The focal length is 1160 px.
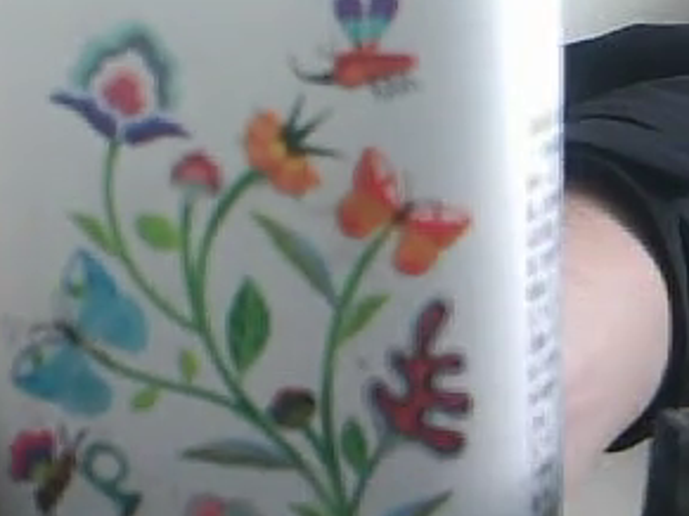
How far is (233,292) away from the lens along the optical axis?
93 millimetres

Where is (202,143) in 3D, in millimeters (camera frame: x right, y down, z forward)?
(-11, -9, 91)

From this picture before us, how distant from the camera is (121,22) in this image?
89 millimetres

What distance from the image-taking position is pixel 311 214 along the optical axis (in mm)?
92

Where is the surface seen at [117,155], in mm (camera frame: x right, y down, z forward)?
(-18, -8, 92)

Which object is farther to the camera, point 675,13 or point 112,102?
point 675,13

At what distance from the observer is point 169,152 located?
91 mm

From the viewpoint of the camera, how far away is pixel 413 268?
95 mm

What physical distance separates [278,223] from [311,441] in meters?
0.018

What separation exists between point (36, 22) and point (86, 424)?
0.110ft

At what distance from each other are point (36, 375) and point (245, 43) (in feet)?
0.110

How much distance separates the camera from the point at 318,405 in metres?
0.096

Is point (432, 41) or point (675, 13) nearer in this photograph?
point (432, 41)

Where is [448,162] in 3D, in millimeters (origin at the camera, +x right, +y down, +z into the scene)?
(8, -8, 94)

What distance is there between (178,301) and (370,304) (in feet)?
0.051

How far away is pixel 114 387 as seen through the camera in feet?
0.316

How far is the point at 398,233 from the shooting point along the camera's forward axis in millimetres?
94

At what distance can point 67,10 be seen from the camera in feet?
0.296
